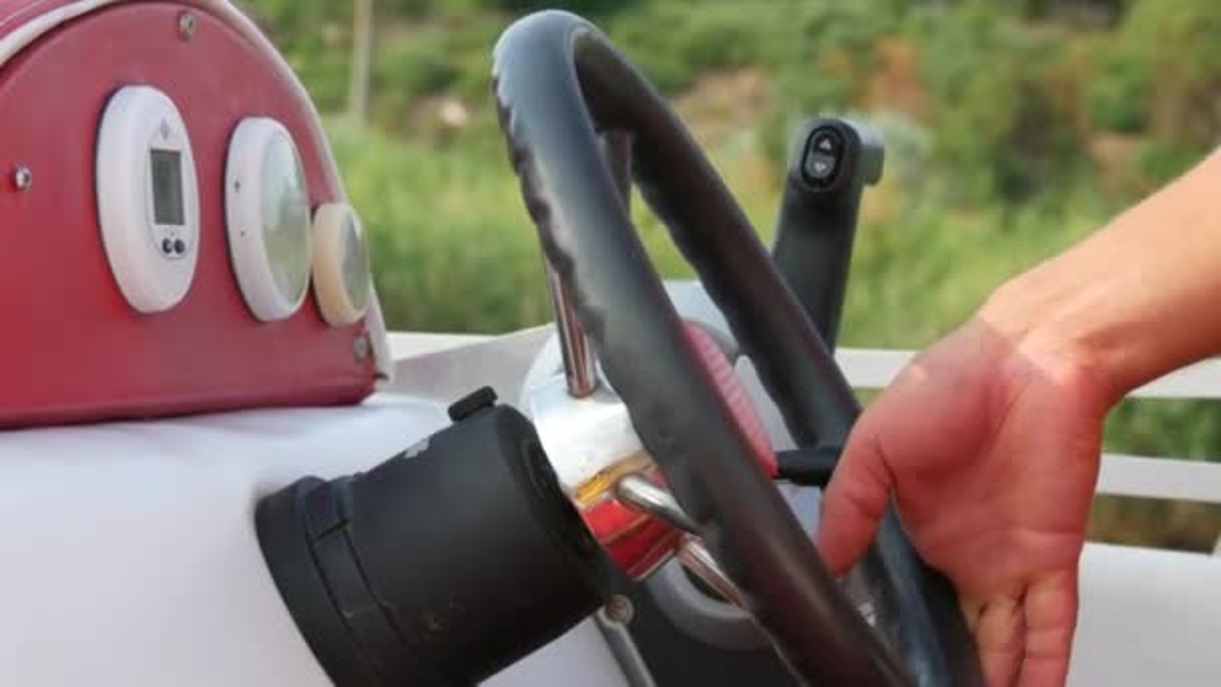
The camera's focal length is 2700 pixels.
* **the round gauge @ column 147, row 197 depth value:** 134 centimetres
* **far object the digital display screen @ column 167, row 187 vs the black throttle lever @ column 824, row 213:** The black throttle lever
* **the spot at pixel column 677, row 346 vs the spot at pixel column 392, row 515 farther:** The spot at pixel column 392, row 515
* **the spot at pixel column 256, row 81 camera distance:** 152 centimetres
